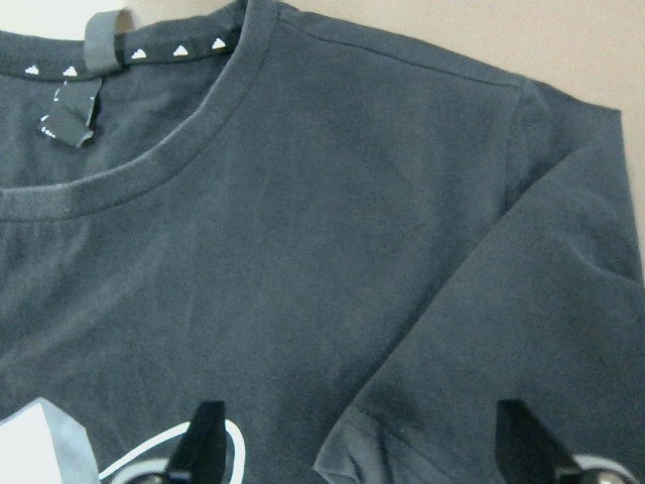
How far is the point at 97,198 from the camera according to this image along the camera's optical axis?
7.81 inches

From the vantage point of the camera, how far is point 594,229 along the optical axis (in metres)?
0.19

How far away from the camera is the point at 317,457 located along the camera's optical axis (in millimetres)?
157

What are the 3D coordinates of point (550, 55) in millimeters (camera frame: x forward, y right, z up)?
(233, 114, 93)

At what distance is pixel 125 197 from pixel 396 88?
132 mm

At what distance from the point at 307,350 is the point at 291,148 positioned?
0.09 m

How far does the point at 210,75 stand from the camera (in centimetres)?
22.4

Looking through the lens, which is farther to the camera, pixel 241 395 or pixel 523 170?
pixel 523 170

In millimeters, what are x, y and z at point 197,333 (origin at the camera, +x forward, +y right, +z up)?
(179, -49, -36)

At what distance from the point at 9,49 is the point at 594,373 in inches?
11.69

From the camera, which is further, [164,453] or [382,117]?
[382,117]

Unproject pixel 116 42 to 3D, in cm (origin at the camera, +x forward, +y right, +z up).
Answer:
(22.3, -9.9, 9.5)

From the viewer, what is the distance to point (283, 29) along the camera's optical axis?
0.744 ft

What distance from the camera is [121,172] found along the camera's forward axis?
0.655ft

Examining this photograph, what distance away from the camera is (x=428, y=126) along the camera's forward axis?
0.21 meters

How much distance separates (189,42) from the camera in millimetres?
223

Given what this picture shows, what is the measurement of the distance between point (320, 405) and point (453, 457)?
0.05m

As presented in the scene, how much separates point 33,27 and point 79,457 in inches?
8.41

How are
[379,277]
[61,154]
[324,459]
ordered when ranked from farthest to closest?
[61,154] > [379,277] > [324,459]

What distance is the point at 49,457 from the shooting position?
6.13 inches

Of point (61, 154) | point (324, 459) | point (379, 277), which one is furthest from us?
point (61, 154)

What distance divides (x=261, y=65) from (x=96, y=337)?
13.9 cm

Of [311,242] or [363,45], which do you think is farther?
[363,45]
